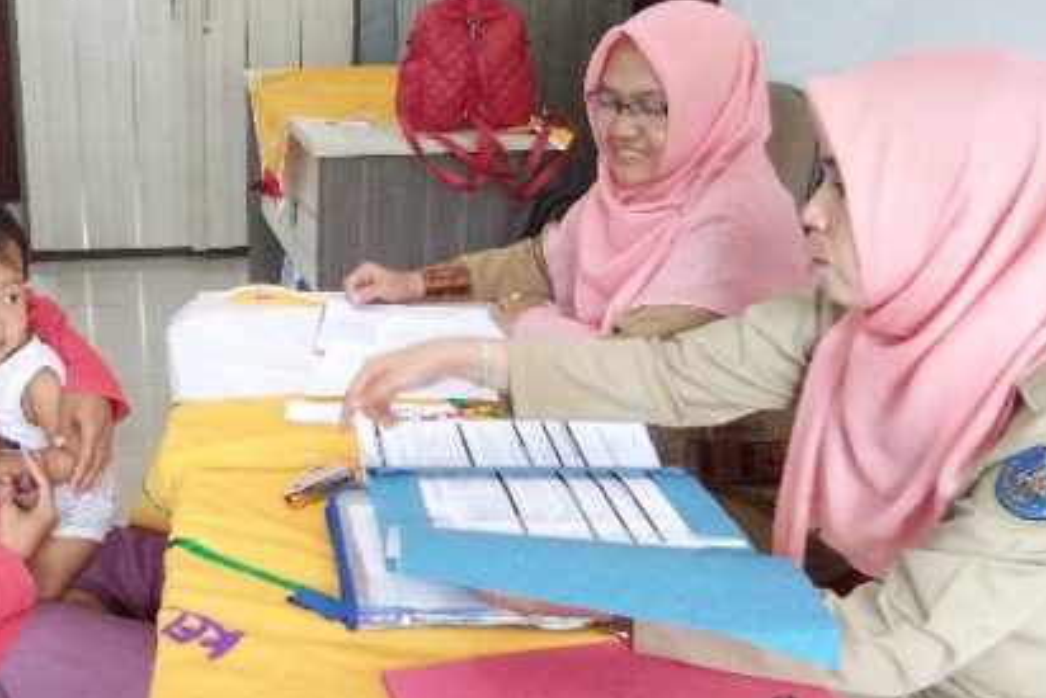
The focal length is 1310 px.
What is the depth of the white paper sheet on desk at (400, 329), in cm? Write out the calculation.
Endpoints: (318, 327), (502, 335)
True size: about 25.6 cm
Size in the image = sqrt((502 - 318)^2 + (335 - 327)^2) = 184 px
Distance = focal length * true size / size in the image = 1310 * 25.6 / 184 = 182.3 cm
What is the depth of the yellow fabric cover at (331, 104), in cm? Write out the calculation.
Endpoints: (251, 118), (396, 118)
True size: about 38.7 cm
Size in the image = 396 - 251 = 145 px
Distance = focal length * true size / size in the image = 1310 * 38.7 / 145 = 349.6 cm
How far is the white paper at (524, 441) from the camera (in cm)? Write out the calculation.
Endpoints: (358, 445), (653, 441)
True size: about 29.7 cm
Size in the image = sqrt((653 - 358)^2 + (445 - 441)^2) = 295 px
Distance = focal length * true size / size in the image = 1310 * 29.7 / 295 = 131.9 cm
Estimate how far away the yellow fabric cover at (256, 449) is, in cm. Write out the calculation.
Endpoints: (130, 516), (353, 440)
True size: about 25.9 cm
Size in the image = sqrt((353 - 130)^2 + (516 - 440)^2) = 236 px
Distance = focal length * true size / size in the image = 1310 * 25.9 / 236 = 143.8 cm
